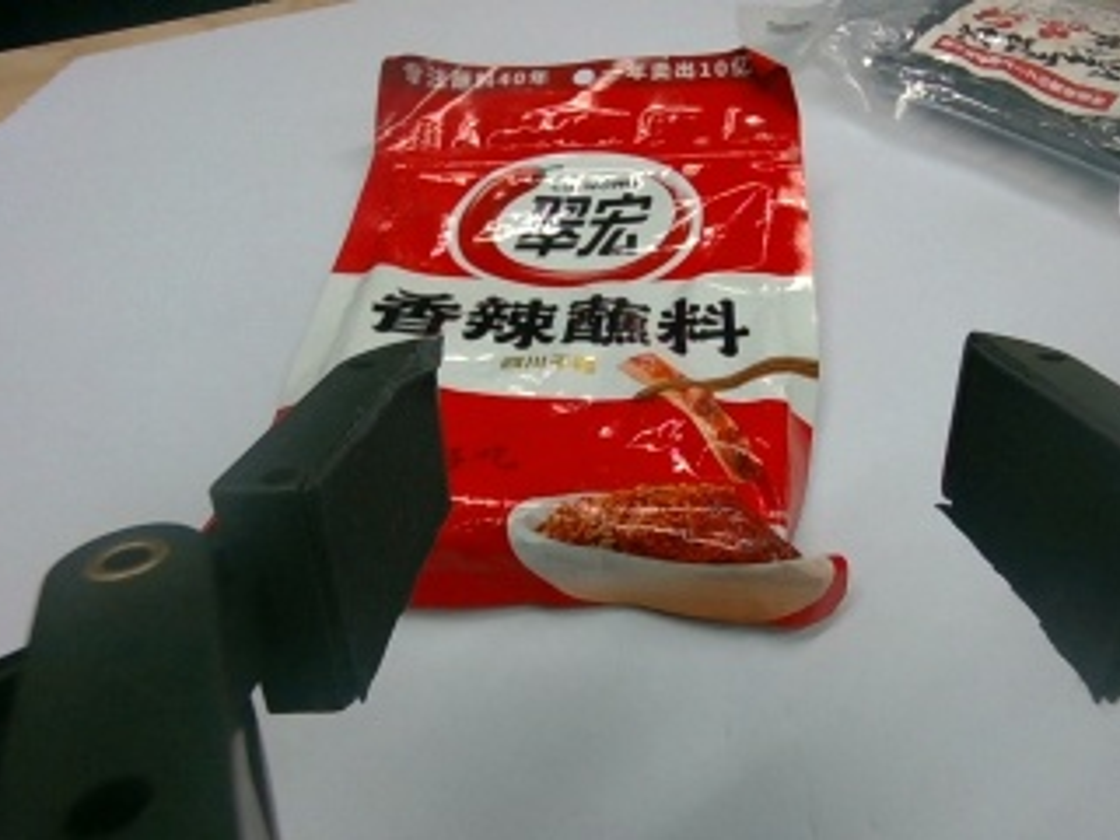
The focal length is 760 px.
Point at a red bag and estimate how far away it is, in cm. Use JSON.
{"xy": [582, 236], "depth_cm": 25.7}
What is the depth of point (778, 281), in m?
0.237
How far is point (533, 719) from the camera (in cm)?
15.8
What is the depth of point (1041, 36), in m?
0.339
